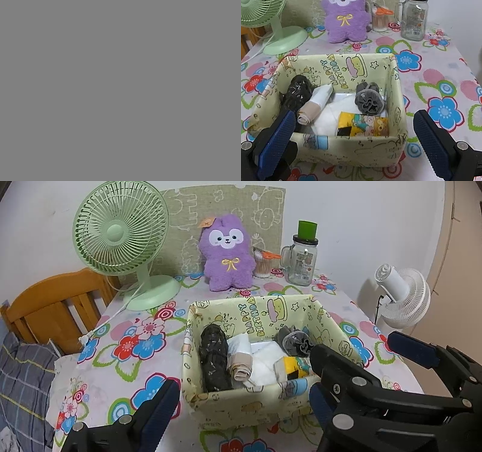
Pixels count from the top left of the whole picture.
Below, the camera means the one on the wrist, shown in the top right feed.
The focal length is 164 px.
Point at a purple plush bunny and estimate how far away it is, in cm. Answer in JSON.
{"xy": [346, 11], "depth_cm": 45.2}
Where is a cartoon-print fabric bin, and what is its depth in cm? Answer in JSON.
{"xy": [355, 146], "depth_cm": 15.2}
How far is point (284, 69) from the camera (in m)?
0.270
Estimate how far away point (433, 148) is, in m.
0.078
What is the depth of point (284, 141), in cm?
9.2
